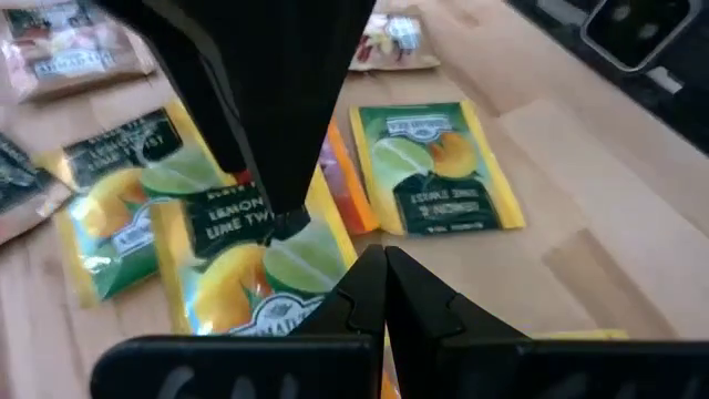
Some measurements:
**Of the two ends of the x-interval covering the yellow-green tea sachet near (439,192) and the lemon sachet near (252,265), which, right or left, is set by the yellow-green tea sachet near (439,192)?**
right

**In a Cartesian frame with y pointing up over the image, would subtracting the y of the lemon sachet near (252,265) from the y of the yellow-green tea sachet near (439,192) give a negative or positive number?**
positive

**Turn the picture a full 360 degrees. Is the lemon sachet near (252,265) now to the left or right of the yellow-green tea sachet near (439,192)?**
left

